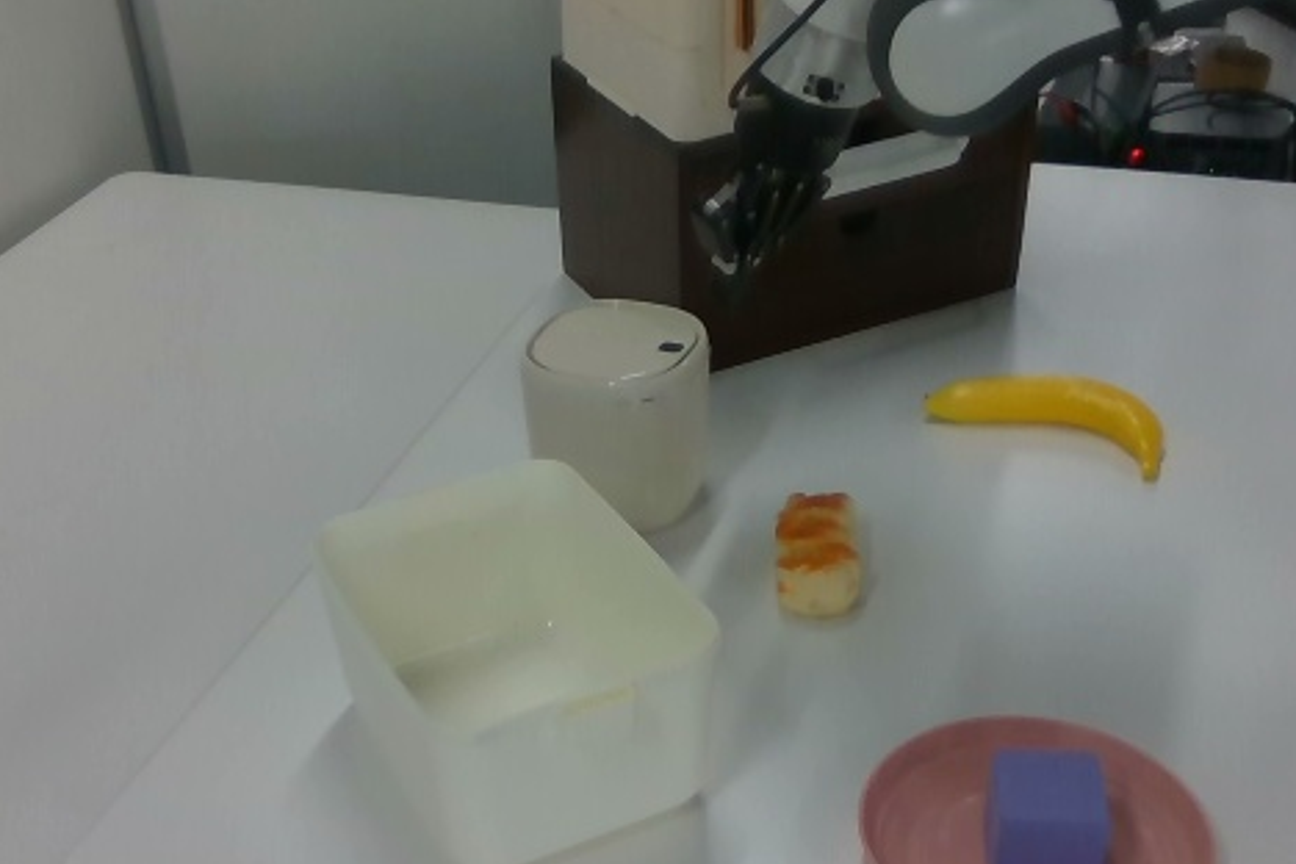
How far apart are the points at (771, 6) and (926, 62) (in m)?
0.169
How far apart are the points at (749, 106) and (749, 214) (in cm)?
7.6
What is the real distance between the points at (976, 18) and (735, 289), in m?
0.332
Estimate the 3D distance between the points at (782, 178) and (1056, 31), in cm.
26.9
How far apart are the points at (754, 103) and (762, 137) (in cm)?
2.2
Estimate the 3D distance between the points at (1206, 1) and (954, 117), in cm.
14.1
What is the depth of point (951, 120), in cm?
95.5
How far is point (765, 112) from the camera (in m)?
1.100
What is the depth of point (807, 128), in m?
1.094
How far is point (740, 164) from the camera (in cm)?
113.1
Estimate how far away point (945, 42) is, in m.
0.924
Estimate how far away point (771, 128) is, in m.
1.103
